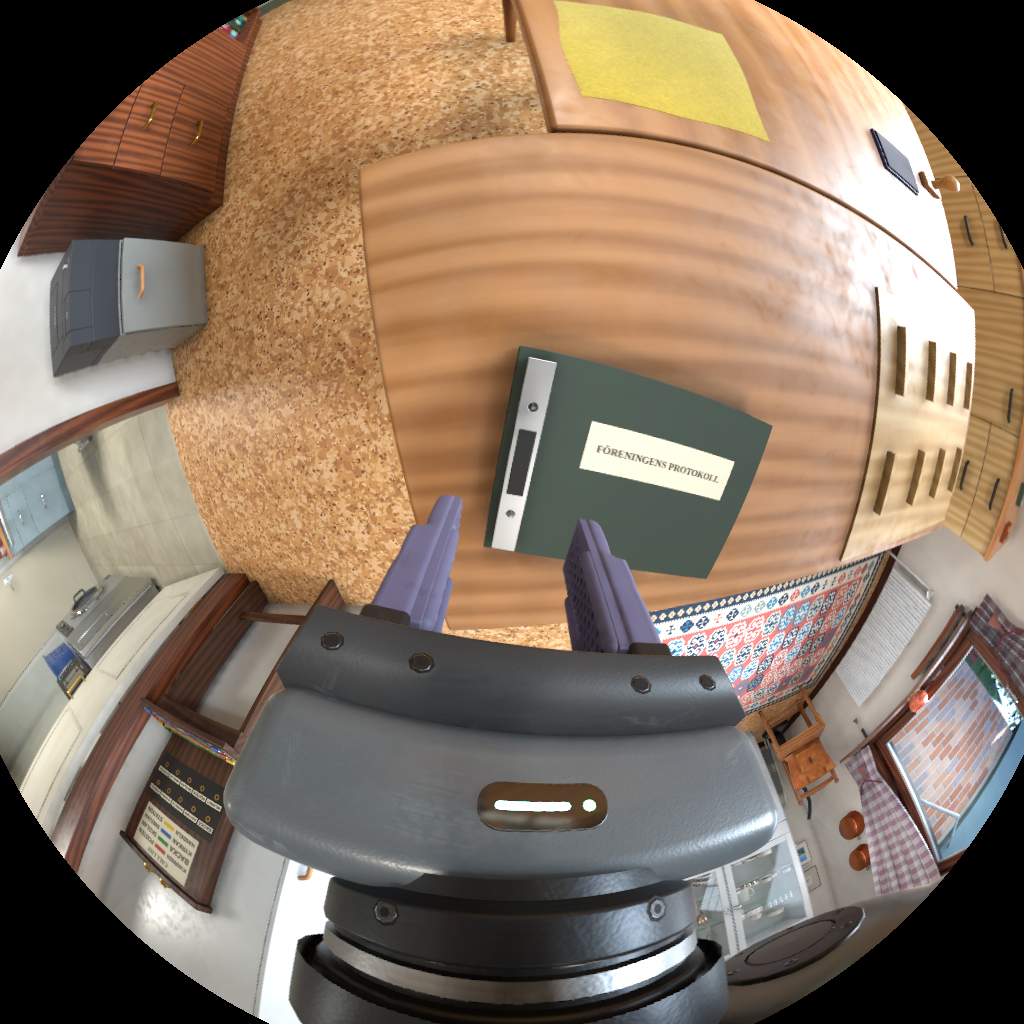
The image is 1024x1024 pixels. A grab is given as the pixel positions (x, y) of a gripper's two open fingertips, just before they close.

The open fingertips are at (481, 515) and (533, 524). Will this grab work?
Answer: No

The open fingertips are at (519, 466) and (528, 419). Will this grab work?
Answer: No

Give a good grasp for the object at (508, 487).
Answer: [[492, 454], [548, 464]]

